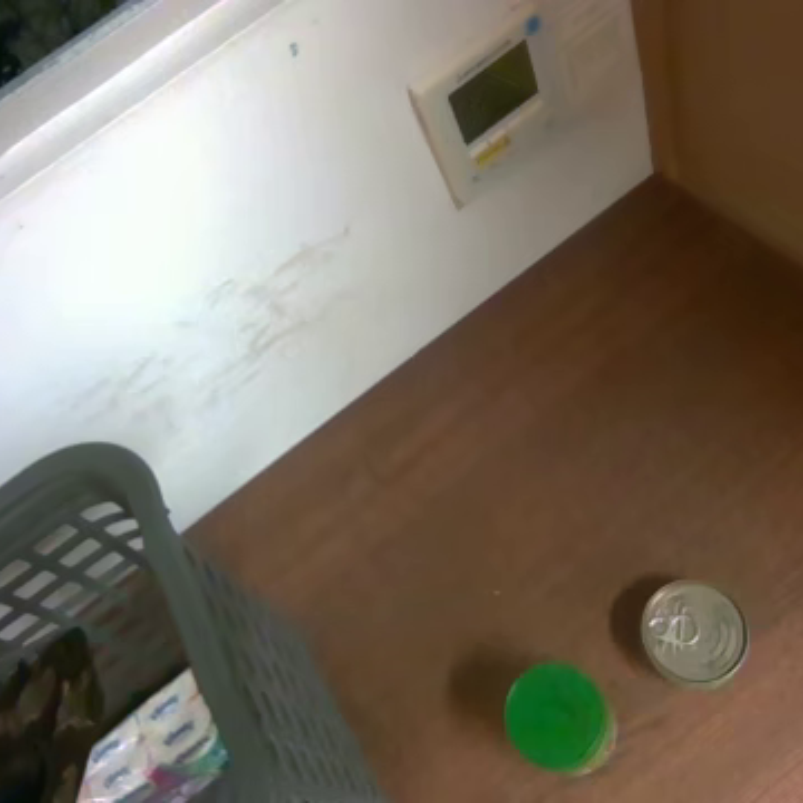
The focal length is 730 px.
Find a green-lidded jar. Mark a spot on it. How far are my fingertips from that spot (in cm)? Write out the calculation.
Where the fingertips would meet: pixel (476, 664), depth ~ 9.5 cm
Green-lidded jar: pixel (560, 723), depth ~ 47.1 cm
Forward = object depth - fingertip depth = 47.1 - 9.5 = 37.6 cm
Right of the fingertips ~ 5.5 cm
Down from the fingertips ~ 17.8 cm
Distance = sqrt(forward**2 + right**2 + down**2) = sqrt(37.6**2 + 5.5**2 + 17.8**2) = 42.0 cm
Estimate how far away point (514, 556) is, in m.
0.623
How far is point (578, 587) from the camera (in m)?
0.595
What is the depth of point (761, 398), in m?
0.634
